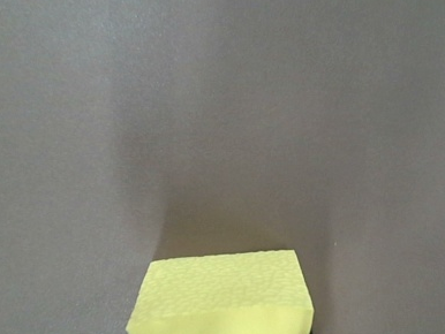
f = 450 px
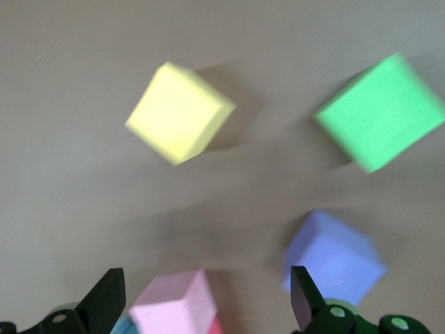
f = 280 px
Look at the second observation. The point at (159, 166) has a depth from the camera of 31.7 centimetres.
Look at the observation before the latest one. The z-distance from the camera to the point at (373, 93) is 18.7 centimetres.
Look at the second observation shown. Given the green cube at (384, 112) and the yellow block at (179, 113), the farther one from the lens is the yellow block.
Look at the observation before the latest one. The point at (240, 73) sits 18.6 centimetres from the camera.
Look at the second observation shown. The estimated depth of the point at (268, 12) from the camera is 26.1 centimetres.
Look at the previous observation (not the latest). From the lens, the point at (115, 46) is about 18.4 centimetres away.
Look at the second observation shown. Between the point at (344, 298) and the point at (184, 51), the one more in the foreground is the point at (344, 298).
